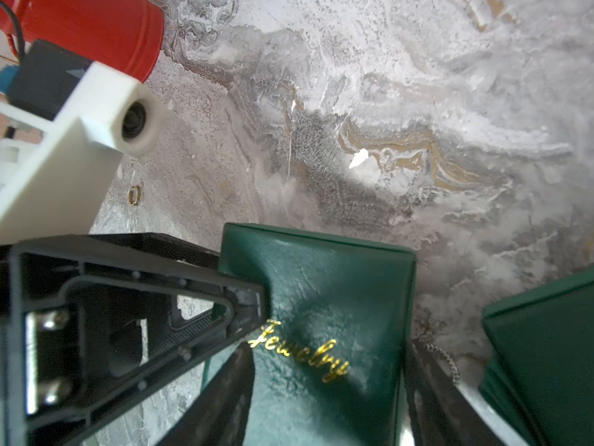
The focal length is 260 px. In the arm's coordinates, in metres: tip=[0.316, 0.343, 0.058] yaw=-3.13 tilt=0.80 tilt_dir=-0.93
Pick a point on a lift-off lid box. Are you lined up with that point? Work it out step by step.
Lift-off lid box: at (328, 296)
Going straight down, the gripper lands at: (333, 356)
Gap right in the picture ≈ -0.001 m
Gap up in the picture ≈ 0.020 m
Picture right, in the arm's axes = (cos(yaw), sin(yaw)) = (cos(-3.13), sin(-3.13)) = (-1.000, -0.012)
Picture up, in the arm's axes = (-sin(yaw), cos(yaw)) = (0.012, -1.000)
Move = gap right × picture right + gap up × picture up = -0.001 × (-1.000, -0.012) + 0.020 × (0.012, -1.000) = (0.001, -0.020) m
Target = tip + move = (0.316, 0.343) + (0.001, -0.020) = (0.317, 0.323) m
Distance to move = √(0.001² + (-0.020)²) = 0.02002 m
Lined up (within 0.02 m)? 0.02002 ≥ 0.02, so no
